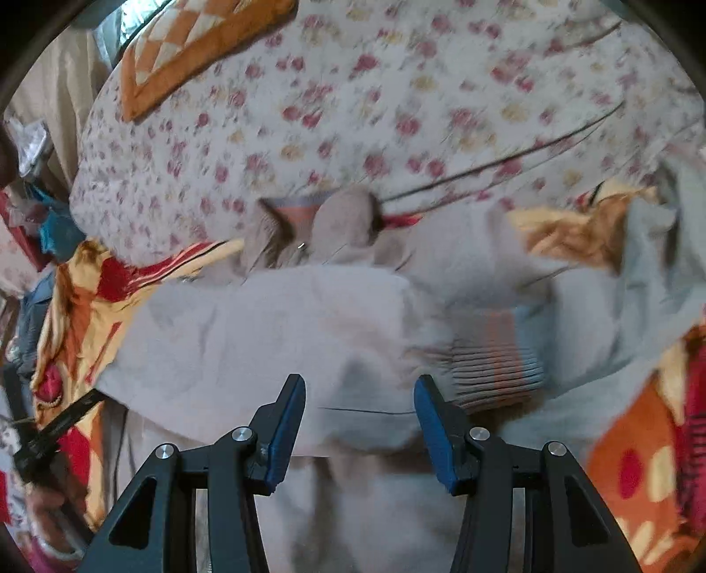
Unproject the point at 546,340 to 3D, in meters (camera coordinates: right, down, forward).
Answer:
(0.117, 0.017, 0.137)

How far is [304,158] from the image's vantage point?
283 mm

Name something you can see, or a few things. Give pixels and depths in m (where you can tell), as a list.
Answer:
- light blue-grey garment (652, 273)
- pale grey-beige sweater (274, 334)
- quilted orange cushion (190, 48)
- ribbed cuff (493, 366)
- collar (308, 220): 0.301 m

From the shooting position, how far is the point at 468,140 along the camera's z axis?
0.228 metres

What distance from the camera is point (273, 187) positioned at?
311mm

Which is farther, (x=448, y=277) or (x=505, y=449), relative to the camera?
(x=448, y=277)

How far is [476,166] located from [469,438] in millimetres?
271

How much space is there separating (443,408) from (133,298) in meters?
0.596

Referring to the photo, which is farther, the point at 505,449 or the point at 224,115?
the point at 224,115

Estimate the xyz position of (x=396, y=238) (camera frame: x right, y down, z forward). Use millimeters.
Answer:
(39, -71, 253)

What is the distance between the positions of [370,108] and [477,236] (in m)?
0.202

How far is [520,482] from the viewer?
0.060m

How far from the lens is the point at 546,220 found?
233 mm

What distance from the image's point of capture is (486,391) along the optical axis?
11.9 cm

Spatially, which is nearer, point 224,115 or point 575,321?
point 575,321

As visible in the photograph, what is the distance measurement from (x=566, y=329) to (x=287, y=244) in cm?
28.9

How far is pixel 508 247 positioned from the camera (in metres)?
0.169

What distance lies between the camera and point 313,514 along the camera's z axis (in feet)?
0.379
